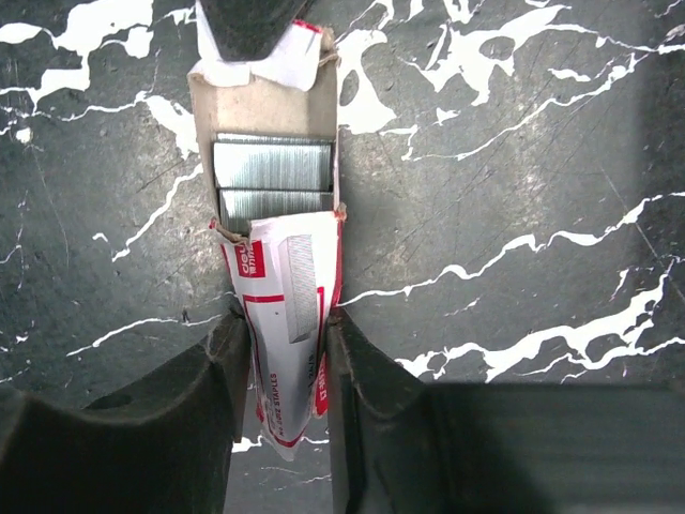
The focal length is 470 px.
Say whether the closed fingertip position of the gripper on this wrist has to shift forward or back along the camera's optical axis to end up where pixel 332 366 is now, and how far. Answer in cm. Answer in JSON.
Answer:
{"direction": "back", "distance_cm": 4.3}

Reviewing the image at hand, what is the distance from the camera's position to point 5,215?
134mm

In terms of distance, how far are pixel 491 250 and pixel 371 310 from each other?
43 mm

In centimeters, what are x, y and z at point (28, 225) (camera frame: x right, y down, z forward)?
(-9.6, -1.0, 13.5)

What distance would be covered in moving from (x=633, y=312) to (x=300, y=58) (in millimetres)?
138

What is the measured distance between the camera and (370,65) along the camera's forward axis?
13.1 centimetres

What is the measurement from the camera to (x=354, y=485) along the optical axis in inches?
2.31

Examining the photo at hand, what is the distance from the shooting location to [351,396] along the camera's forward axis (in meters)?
0.074

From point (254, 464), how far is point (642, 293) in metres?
0.149

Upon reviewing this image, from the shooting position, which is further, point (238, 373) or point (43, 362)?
point (43, 362)

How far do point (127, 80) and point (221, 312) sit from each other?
0.074 meters

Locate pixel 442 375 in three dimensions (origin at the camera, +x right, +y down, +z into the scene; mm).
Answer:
(35, 41, 165)

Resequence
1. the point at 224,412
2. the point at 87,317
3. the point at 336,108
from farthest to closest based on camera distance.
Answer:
the point at 87,317
the point at 336,108
the point at 224,412

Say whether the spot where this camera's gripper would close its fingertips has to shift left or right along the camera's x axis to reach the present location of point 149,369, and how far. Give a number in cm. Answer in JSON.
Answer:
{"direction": "left", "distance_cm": 4.8}

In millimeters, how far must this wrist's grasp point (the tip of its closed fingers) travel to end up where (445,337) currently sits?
55

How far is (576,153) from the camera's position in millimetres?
145

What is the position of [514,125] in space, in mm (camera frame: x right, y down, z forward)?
(50, -39, 140)

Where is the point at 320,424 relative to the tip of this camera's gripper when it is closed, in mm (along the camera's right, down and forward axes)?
(10, 42, 19)

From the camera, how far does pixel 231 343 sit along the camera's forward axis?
0.354 ft

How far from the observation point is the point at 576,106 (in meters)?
0.140

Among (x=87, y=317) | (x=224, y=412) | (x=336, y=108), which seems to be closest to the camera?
(x=224, y=412)

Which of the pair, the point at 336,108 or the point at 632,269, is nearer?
the point at 336,108

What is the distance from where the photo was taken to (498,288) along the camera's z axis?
156 mm

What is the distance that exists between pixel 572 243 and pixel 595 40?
0.196 ft

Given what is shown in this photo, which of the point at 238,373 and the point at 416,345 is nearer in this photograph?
the point at 238,373

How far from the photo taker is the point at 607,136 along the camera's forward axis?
144 mm

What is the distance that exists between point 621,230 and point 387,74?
90 mm
